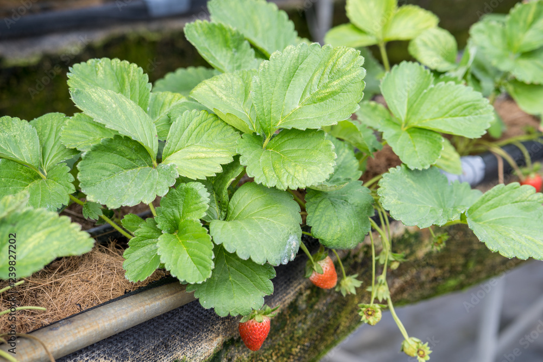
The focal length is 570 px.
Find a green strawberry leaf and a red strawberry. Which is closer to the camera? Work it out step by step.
Green strawberry leaf: pixel (425, 114), depth ≈ 53.0 cm
Red strawberry: pixel (256, 327), depth ≈ 44.7 cm
Depths: 44.7 < 53.0
Closer: red strawberry
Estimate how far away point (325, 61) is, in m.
0.456
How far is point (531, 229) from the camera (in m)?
0.468
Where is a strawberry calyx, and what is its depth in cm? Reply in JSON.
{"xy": [260, 314], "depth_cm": 44.4}
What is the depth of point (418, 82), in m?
0.544
